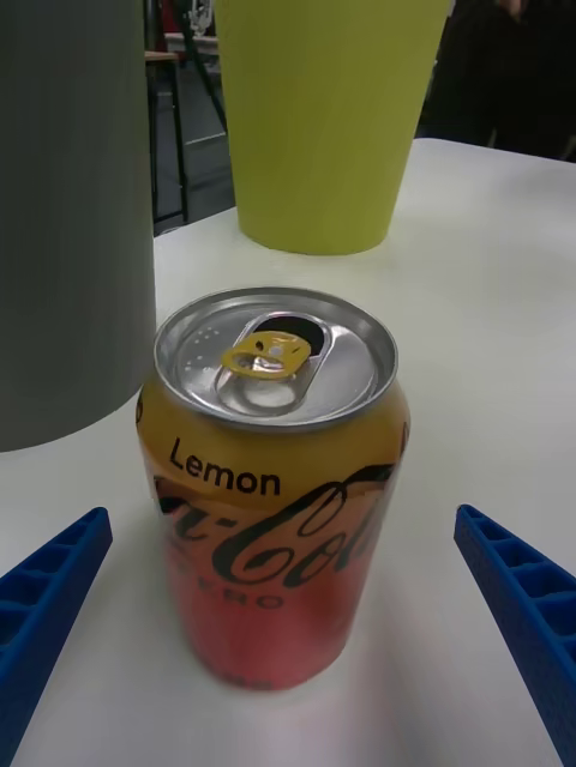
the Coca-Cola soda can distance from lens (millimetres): 93
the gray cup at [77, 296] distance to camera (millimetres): 217
